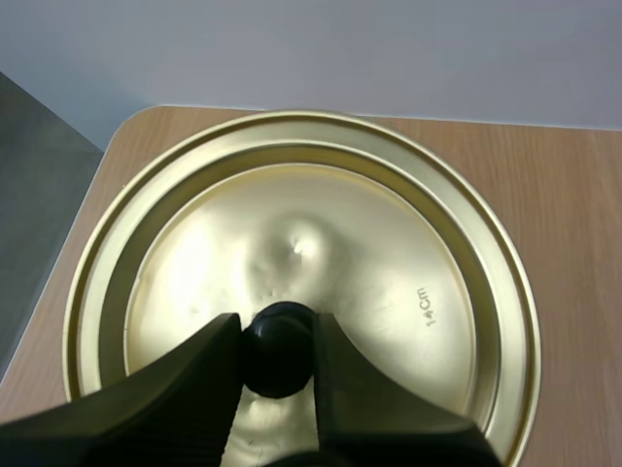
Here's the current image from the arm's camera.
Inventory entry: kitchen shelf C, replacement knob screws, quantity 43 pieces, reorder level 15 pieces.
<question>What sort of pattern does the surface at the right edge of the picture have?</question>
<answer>It has a fine, light brown wood grain.</answer>
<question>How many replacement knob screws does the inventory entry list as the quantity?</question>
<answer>The entry lists 43 pieces.</answer>
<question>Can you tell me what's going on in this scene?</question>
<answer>A shiny gold-coloured metal lid with a black knob lies on a light brown wooden surface. Two dark gripper fingers reach in from the bottom of the picture on either side of the knob. A plain pale grey surface runs along the top.</answer>
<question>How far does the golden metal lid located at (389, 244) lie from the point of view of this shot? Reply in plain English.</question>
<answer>It's 158 millimeters away.</answer>
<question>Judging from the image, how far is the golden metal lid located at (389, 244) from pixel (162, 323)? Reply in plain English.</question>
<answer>The distance is about 102 millimeters.</answer>
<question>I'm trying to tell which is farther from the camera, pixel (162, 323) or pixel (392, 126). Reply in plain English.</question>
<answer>That's pixel (392, 126).</answer>
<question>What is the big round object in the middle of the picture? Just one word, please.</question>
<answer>Lid</answer>
